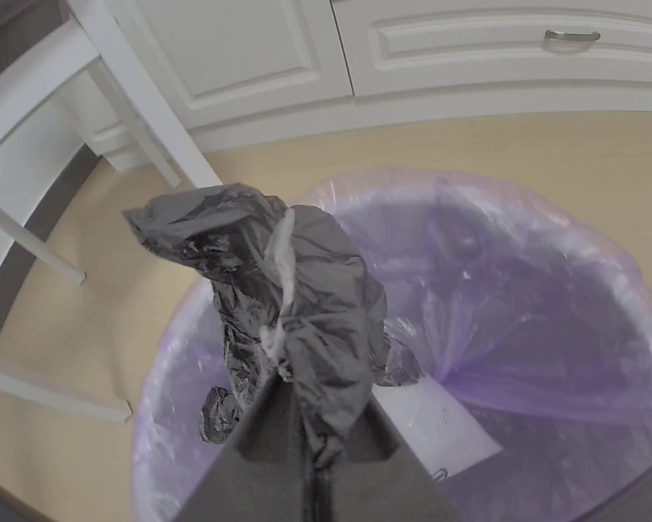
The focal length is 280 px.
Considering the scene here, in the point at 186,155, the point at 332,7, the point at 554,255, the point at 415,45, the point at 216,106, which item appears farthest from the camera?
the point at 216,106

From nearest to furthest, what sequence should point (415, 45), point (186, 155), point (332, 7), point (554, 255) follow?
point (554, 255)
point (186, 155)
point (332, 7)
point (415, 45)

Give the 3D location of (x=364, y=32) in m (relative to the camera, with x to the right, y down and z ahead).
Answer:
(0.067, -0.354, 0.357)

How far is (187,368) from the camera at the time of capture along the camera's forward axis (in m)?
0.13

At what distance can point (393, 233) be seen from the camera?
154 millimetres

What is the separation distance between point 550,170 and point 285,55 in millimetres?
492

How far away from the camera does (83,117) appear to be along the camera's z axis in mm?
544

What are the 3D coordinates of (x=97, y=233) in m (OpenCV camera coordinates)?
(-0.600, -0.048, 0.615)

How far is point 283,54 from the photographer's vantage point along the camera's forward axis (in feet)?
1.33

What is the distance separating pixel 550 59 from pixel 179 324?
0.62m

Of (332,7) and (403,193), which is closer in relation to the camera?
(403,193)

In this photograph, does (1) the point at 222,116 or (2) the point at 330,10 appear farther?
(1) the point at 222,116

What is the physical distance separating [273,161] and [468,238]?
504 millimetres

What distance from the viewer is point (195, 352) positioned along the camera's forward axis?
13.8 centimetres

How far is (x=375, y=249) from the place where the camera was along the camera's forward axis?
16.4 cm

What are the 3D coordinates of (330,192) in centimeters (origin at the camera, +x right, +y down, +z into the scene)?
(0.3, -3.5, 14.6)

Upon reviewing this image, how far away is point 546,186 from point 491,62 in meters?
0.23

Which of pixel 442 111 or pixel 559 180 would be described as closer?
pixel 559 180

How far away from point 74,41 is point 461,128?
580mm

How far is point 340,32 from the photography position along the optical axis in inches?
14.20

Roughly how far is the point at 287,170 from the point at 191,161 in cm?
30.3

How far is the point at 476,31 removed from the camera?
32.7 cm

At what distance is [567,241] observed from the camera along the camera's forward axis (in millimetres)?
106
